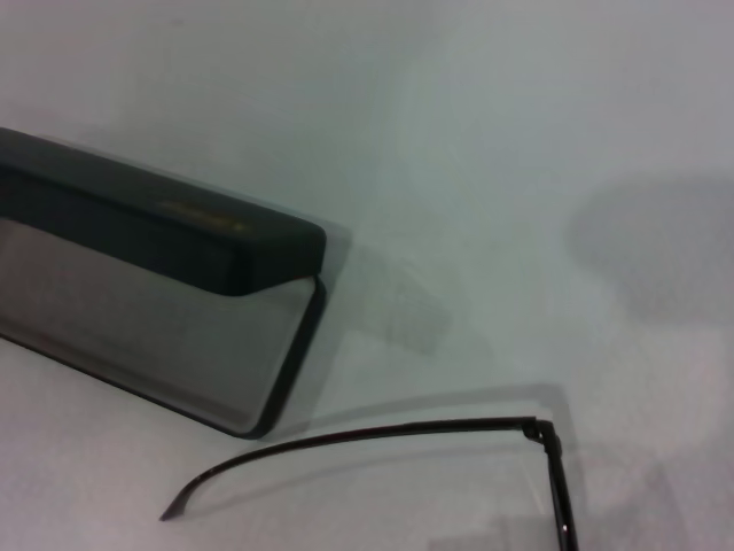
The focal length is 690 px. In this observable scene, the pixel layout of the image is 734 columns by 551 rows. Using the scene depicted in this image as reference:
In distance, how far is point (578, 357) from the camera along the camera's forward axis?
0.844 ft

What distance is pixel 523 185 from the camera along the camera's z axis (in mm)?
276

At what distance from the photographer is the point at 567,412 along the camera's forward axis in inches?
9.99

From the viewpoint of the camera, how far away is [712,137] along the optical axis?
26.5cm

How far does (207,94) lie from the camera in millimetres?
318

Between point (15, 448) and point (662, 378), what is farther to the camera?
point (15, 448)

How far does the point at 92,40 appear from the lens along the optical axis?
0.341 m

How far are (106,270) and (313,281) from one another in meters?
0.096

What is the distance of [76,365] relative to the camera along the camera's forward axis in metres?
0.297

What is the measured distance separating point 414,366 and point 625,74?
14.3 cm

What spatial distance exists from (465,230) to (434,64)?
0.248ft

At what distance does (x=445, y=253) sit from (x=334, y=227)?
1.89 inches

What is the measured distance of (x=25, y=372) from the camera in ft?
0.980

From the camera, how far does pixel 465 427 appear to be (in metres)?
0.261

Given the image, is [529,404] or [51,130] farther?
[51,130]

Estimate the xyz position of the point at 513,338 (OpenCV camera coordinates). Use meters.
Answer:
(0.052, 0.023, 0.264)

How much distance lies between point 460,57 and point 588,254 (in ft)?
0.330

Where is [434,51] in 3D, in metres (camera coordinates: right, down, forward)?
(0.025, -0.097, 0.299)

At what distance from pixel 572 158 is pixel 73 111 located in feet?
0.750

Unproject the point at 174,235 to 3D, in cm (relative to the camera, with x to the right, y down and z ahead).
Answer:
(-6.1, -1.3, 21.3)
